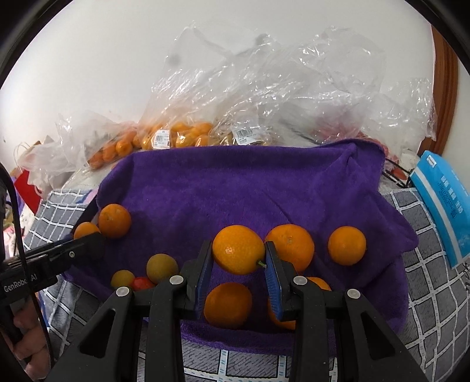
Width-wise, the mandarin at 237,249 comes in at 3.0 cm.
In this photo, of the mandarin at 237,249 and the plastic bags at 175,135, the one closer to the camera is the mandarin.
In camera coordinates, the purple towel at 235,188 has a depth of 21.3 cm.
